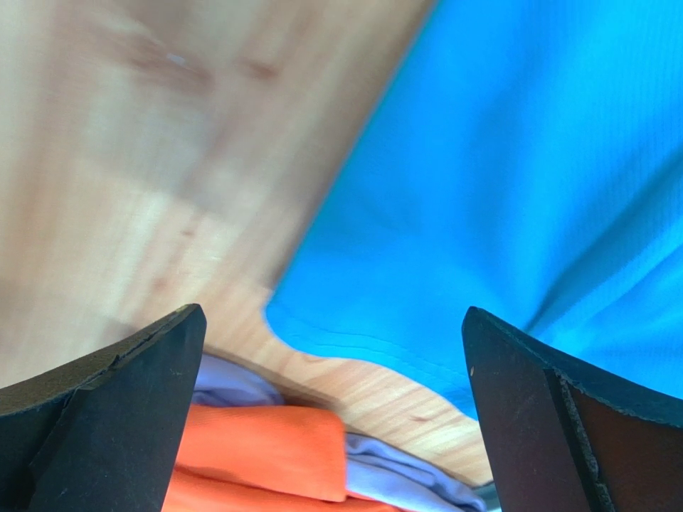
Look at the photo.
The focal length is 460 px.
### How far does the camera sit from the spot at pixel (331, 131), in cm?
15.1

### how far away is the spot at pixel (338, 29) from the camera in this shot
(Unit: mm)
130

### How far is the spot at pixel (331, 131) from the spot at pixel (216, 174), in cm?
4.6

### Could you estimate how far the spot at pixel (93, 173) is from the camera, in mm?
172

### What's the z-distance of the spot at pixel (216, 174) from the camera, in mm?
167

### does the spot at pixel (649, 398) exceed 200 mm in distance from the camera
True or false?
False

